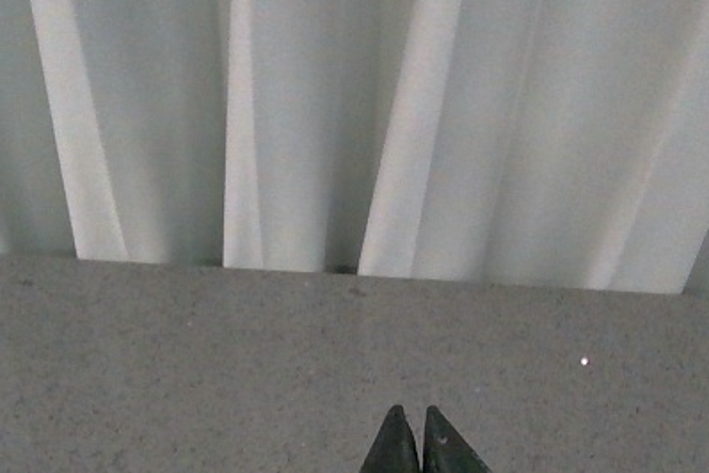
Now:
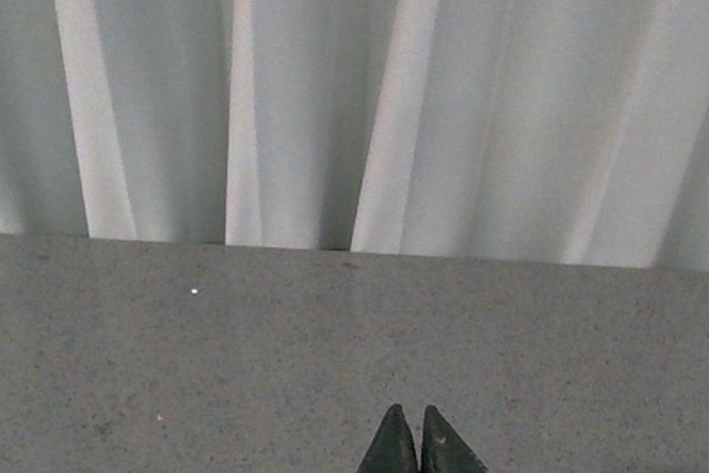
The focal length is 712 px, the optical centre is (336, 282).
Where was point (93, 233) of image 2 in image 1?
[81, 254]
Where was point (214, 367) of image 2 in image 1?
[209, 416]
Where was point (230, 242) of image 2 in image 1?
[228, 265]
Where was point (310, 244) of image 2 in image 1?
[314, 267]
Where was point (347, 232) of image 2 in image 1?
[354, 253]
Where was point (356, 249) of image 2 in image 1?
[364, 273]
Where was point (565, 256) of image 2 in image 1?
[590, 281]
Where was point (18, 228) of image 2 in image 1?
[0, 248]
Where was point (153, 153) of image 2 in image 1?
[143, 172]
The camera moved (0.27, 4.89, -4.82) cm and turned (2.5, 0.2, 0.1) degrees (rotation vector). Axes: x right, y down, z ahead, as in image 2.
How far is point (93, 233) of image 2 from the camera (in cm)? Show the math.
In image 1: (81, 254)
Lens distortion: small
Without the rotation = (81, 254) rotated by (-2.5, -0.2, -0.1) degrees = (78, 286)
Shift in y = 286 − 233 = 53 px
Pixels from centre = 286 − 282 = 4 px
Depth = (focal length × move down − pixels from centre × move ahead) / shift = (712 × 4.89 − 4 × (-4.82)) / 53 = (3481.68 − (-19.28)) / 53 = 3500.96 / 53 = 66.1 cm
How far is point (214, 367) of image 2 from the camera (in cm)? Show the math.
In image 1: (209, 416)
Lens distortion: small
Without the rotation = (209, 416) rotated by (-2.5, -0.2, -0.1) degrees = (206, 449)
Shift in y = 449 − 367 = 82 px
Pixels from centre = 449 − 282 = 167 px
Depth = (focal length × move down − pixels from centre × move ahead) / shift = (712 × 4.89 − 167 × (-4.82)) / 82 = (3481.68 − (-804.94)) / 82 = 4286.62 / 82 = 52.3 cm
